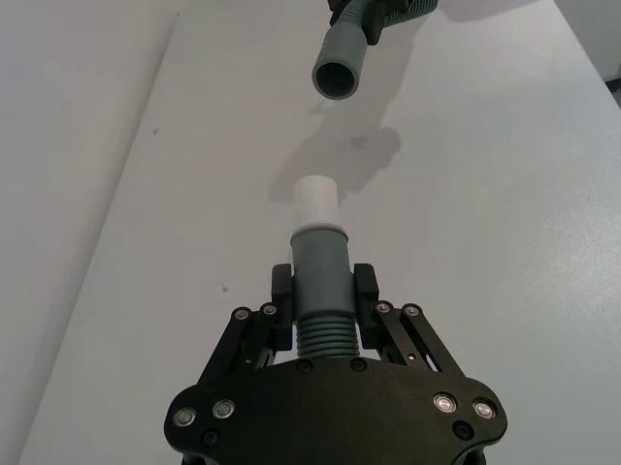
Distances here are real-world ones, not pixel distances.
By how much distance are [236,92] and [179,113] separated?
7.8 centimetres

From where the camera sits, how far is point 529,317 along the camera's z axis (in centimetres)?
22.6

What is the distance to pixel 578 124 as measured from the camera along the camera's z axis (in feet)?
0.957

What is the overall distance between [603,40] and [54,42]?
1.509 m

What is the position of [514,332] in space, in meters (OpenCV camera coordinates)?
(0.121, 0.058, 0.223)

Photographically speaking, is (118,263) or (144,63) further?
(144,63)

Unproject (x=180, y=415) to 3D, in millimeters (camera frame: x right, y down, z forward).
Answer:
(-34, 48, 101)

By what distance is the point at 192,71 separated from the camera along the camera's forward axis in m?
0.534

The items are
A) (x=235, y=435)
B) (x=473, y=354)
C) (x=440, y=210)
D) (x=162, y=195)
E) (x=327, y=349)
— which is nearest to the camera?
(x=235, y=435)

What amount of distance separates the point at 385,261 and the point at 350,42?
14.7cm

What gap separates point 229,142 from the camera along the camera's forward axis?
0.420 m

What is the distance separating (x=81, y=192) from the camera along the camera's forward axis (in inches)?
16.62

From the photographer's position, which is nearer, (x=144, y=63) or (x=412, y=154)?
(x=412, y=154)

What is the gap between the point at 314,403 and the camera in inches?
3.94

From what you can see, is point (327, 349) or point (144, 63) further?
point (144, 63)

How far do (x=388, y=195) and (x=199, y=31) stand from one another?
1.564 ft

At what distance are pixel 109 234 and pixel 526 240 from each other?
1.234 ft

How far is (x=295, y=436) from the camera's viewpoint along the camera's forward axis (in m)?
0.093

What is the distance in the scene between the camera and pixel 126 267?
356 mm

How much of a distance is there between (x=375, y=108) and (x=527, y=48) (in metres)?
0.148

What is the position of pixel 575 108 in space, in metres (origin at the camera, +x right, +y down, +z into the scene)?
(0.211, -0.099, 0.300)

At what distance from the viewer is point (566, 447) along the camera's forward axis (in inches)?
7.23

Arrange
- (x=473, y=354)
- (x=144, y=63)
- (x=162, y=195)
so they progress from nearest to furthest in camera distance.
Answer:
(x=473, y=354), (x=162, y=195), (x=144, y=63)
